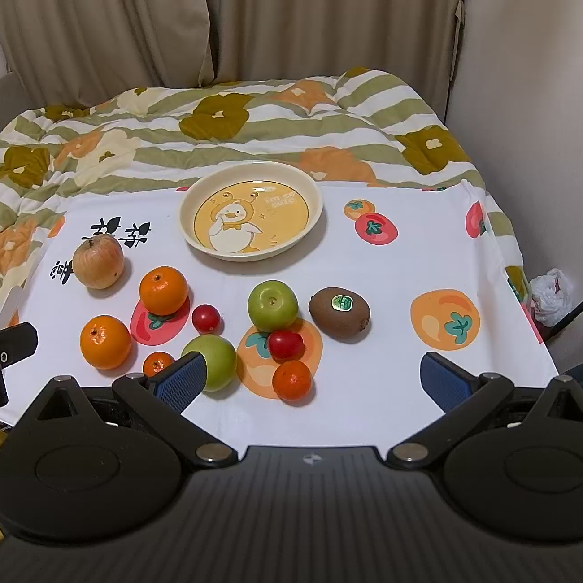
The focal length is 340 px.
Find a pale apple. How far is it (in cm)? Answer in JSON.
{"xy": [98, 261], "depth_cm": 35.0}
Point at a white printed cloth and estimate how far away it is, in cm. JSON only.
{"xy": [396, 278], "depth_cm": 40.3}
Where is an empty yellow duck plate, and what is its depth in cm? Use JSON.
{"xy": [252, 211], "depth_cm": 46.7}
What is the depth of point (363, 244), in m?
0.437
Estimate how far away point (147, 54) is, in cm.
110.6
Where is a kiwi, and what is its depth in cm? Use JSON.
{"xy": [340, 313], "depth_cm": 33.1}
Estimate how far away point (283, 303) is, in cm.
33.0
